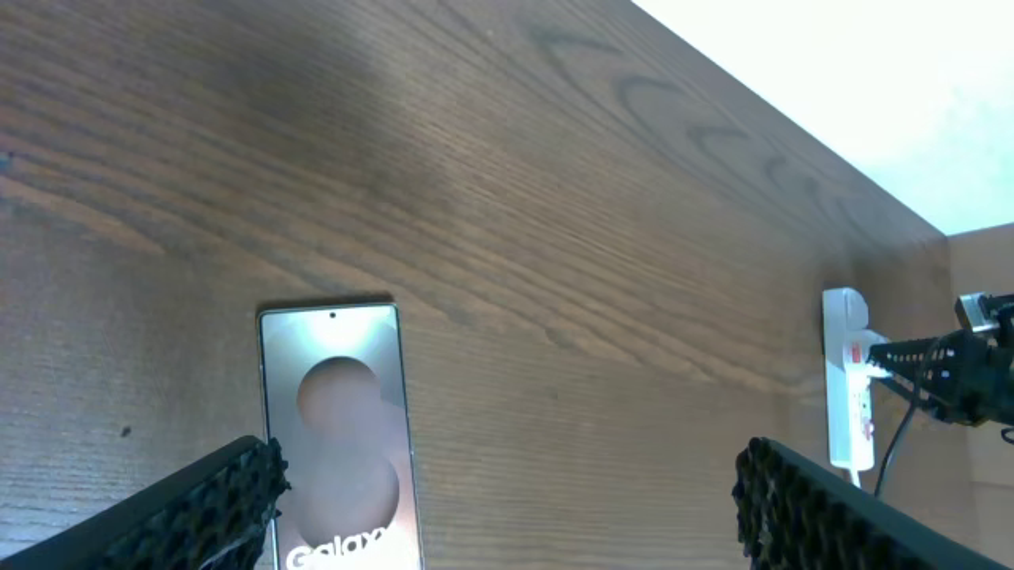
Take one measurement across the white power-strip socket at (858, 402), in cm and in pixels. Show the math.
True span ≈ 20.5 cm
Endpoints: (853, 289), (861, 470)
Span in the image = sqrt((861 - 853)^2 + (470 - 289)^2) = 181 px
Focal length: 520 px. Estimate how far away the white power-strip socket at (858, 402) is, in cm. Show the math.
Distance from the camera = focal length * true span / span in the image = 520 * 20.5 / 181 = 58.9 cm
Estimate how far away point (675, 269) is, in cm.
47.7
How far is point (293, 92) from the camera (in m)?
0.306
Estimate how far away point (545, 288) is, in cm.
38.8
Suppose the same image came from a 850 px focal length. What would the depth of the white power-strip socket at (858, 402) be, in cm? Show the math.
Distance from the camera = focal length * true span / span in the image = 850 * 20.5 / 181 = 96.3 cm
